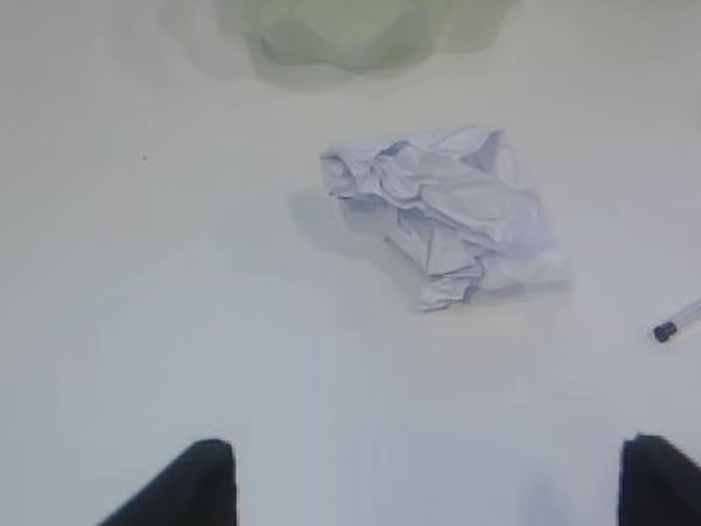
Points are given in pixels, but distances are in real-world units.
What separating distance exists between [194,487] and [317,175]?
1.326 ft

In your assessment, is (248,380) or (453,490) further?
(248,380)

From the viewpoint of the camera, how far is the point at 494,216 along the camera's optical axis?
1.281 ft

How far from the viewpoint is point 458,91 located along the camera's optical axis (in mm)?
538

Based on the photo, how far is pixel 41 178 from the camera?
0.515m

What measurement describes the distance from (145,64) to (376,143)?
0.809 feet

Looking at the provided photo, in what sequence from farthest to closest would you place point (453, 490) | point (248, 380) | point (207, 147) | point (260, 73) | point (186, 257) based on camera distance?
point (260, 73) > point (207, 147) > point (186, 257) > point (248, 380) > point (453, 490)

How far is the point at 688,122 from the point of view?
497 millimetres

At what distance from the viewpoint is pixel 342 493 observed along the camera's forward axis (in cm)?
36.2

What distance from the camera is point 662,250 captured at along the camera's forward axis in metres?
0.434

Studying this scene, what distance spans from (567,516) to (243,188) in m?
0.268

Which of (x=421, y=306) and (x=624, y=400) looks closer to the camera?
(x=624, y=400)

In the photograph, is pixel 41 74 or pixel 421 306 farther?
pixel 41 74

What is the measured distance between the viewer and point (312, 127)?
0.526m

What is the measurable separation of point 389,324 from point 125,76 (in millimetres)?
284

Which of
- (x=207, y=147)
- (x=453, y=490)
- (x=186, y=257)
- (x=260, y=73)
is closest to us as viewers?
(x=453, y=490)

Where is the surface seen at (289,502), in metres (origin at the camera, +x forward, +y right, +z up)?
(0.363, -0.027, -0.107)

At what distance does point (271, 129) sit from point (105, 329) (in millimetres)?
171

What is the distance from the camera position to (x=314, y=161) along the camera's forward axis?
1.659 feet

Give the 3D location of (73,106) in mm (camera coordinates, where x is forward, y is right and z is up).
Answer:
(559, -183, 104)

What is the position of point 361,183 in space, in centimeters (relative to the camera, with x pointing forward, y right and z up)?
(40.7, 0.6, 4.0)

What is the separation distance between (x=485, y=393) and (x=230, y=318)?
140 mm

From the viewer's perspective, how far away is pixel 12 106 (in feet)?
1.847
